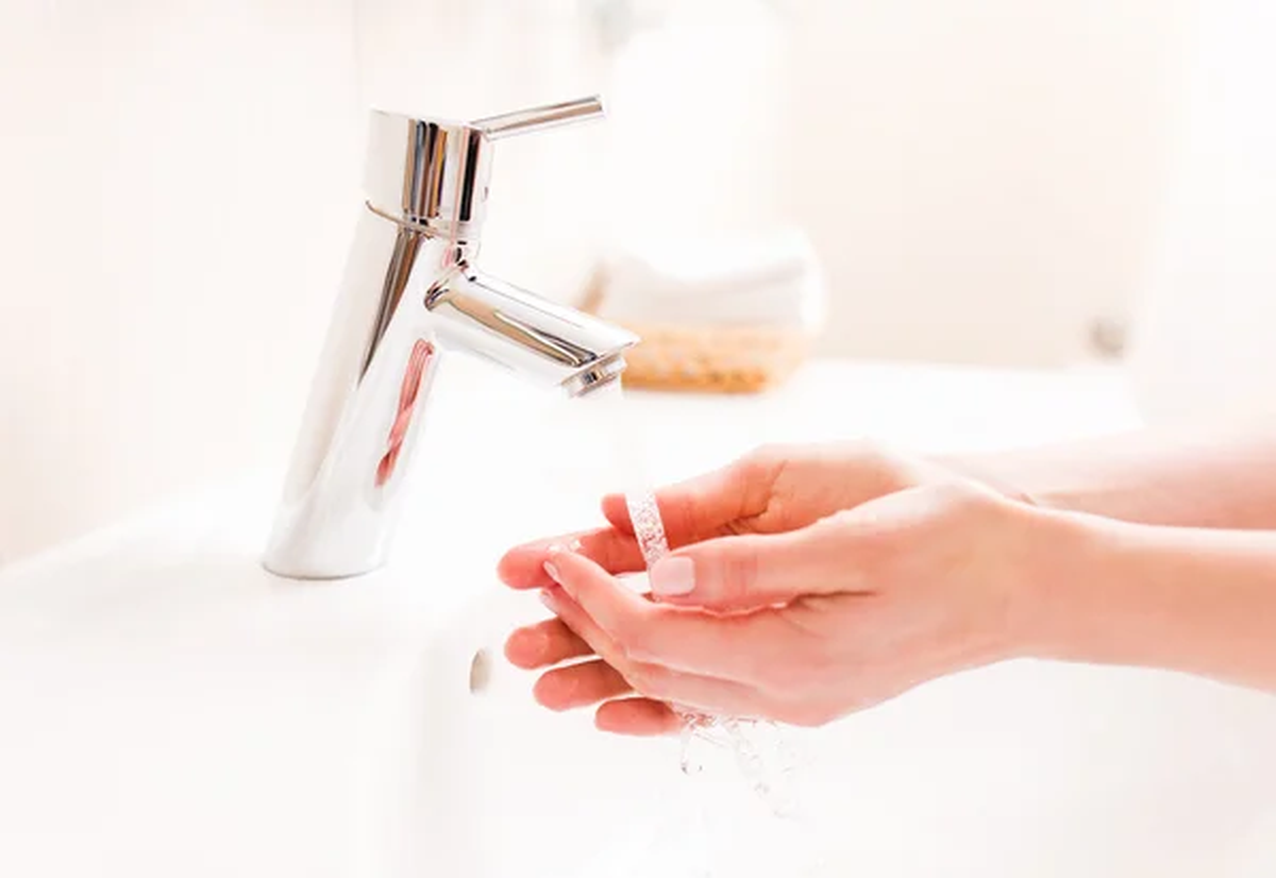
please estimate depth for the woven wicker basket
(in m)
approximately 1.26 m
